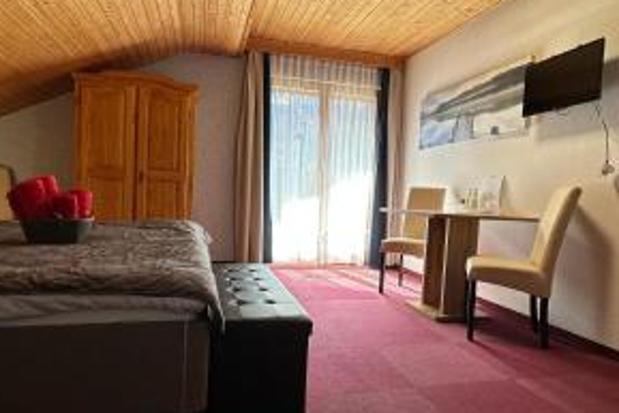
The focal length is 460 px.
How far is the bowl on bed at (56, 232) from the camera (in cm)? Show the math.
Opposite edges: (19, 224), (92, 224)
True size ≈ 29.1 cm
Size in the image = 92 − 19 = 73 px
Depth = focal length × true size ÷ size in the image = 460 × 29.1 ÷ 73 = 183.4 cm
